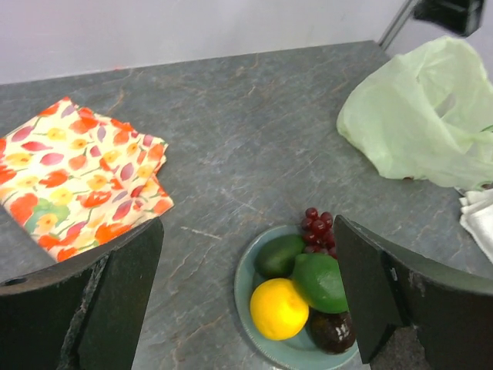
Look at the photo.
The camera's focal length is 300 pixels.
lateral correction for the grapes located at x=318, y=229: Right.
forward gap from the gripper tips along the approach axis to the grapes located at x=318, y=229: 158 millimeters.
